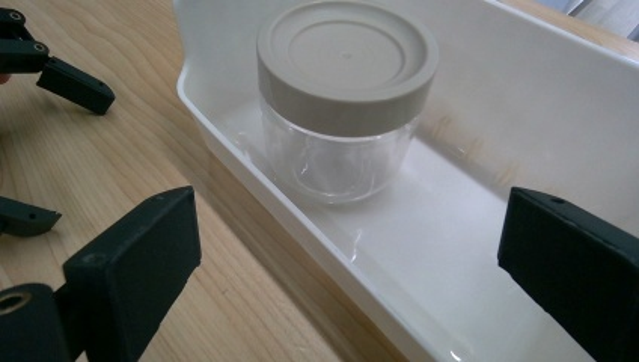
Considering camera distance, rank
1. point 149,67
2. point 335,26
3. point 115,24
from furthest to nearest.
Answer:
point 115,24, point 149,67, point 335,26

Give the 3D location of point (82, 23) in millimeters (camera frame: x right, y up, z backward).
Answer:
(-222, 147, -305)

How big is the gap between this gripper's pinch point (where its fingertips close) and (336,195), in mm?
68

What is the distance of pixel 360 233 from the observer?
187 millimetres

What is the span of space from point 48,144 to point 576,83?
31.4cm

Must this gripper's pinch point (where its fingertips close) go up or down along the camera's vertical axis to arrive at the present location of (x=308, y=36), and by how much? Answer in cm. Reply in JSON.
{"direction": "up", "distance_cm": 7.2}

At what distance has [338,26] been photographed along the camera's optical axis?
0.16 meters

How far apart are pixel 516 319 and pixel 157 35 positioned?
34.6 centimetres

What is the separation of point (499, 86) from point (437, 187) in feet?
0.22

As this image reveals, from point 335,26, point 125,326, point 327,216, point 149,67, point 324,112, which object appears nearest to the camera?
point 125,326

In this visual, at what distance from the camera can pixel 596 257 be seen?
0.212 feet

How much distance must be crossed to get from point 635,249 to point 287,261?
14.4 cm

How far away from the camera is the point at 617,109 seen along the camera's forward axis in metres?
0.15

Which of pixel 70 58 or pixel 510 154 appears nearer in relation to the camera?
pixel 510 154

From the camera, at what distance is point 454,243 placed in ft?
0.61

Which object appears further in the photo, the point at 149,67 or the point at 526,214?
the point at 149,67

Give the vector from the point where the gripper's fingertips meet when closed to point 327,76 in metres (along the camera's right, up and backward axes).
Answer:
(-0.005, 0.050, -0.023)

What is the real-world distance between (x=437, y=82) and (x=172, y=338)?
208 mm

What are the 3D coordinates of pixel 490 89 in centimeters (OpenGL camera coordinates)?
(9.9, 5.2, -18.8)

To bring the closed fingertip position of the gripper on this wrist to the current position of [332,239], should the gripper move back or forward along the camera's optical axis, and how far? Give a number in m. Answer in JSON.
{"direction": "forward", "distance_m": 0.072}

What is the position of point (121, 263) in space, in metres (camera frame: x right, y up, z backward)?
(-0.036, -0.015, -0.059)

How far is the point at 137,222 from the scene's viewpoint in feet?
0.23

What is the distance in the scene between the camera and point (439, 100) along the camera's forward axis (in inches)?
8.43

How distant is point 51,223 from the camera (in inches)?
6.80

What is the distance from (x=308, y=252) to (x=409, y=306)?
5.8 cm

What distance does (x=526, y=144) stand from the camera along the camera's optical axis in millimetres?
186
